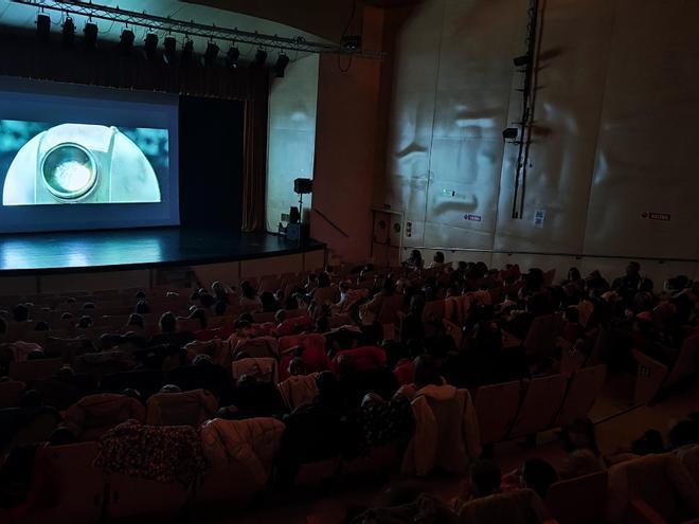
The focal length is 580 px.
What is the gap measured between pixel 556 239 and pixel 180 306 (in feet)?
23.1

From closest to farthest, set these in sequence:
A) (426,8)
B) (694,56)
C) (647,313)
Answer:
1. (647,313)
2. (694,56)
3. (426,8)

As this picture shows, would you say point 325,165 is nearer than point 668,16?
No

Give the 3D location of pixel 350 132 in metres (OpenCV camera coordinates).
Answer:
(0.00, -3.25, 14.57)

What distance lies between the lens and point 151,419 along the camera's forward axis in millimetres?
3650

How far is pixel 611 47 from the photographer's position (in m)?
10.1

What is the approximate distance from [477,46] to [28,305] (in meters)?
10.0

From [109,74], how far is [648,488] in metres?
13.1

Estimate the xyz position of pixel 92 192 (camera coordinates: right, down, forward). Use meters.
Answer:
(-6.04, -1.64, 13.26)

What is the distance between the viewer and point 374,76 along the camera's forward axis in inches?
577

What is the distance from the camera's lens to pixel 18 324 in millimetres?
6005

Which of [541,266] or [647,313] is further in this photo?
[541,266]

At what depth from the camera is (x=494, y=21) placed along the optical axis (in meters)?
12.0

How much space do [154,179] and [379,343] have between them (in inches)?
402

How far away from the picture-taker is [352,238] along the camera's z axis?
15.1m

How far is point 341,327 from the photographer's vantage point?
5.81m

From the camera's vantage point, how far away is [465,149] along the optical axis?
12803 millimetres

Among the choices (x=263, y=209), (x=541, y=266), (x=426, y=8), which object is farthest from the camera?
(x=263, y=209)

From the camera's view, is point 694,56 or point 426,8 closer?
point 694,56

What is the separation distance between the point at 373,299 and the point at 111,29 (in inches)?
336

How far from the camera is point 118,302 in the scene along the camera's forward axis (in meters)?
8.15

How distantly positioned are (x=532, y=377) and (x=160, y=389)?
288 cm

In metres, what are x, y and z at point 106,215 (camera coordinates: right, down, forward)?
(-5.90, -1.13, 13.70)
